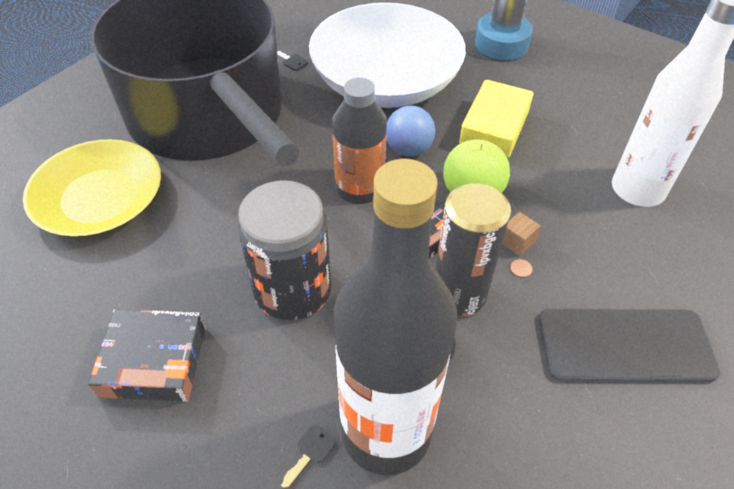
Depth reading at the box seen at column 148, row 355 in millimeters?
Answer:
549
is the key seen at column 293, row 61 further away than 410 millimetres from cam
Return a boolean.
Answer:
True
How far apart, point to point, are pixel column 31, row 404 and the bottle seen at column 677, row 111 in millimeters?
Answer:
641
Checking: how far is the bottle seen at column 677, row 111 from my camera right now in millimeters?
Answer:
599
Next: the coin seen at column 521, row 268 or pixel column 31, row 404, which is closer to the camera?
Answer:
pixel column 31, row 404
